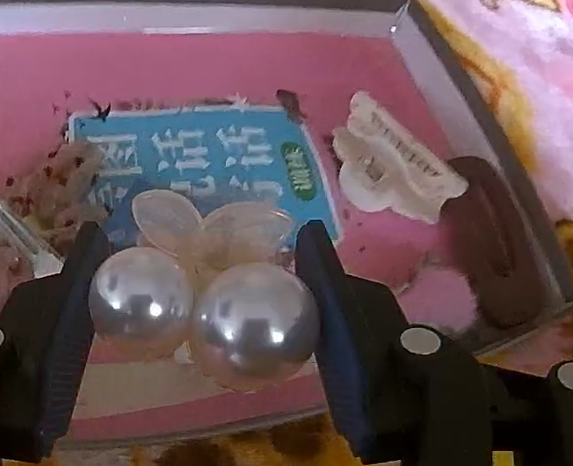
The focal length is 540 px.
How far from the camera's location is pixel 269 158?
0.268m

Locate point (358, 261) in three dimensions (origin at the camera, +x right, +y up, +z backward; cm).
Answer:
(3.4, -1.4, -25.8)

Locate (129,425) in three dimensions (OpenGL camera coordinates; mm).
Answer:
(-55, -74, -189)

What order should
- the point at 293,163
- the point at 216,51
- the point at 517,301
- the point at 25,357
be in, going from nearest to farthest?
the point at 25,357 → the point at 517,301 → the point at 293,163 → the point at 216,51

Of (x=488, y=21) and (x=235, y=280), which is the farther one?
(x=488, y=21)

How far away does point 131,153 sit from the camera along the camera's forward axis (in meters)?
0.246

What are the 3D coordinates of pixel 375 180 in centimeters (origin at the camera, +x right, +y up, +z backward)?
(4.4, 2.4, -26.2)

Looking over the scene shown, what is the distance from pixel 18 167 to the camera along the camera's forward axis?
225mm

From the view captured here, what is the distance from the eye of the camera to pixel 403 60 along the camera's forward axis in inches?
13.63

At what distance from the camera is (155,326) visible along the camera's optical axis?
0.304 feet

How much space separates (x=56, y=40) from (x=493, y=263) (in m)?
0.261

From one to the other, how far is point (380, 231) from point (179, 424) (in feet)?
0.441

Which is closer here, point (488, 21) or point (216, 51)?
point (216, 51)

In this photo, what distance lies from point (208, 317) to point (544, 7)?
490 millimetres

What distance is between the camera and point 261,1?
30.1 cm

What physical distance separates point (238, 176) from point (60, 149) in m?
0.085

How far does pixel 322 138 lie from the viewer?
11.32 inches

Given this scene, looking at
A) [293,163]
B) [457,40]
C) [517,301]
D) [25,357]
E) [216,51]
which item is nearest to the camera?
[25,357]

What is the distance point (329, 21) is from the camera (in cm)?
32.8

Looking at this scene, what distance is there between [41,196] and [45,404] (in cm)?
14.2

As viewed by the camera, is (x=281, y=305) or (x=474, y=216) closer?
(x=281, y=305)

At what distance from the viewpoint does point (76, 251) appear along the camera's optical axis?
0.103 m

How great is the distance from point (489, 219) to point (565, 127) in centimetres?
14.8
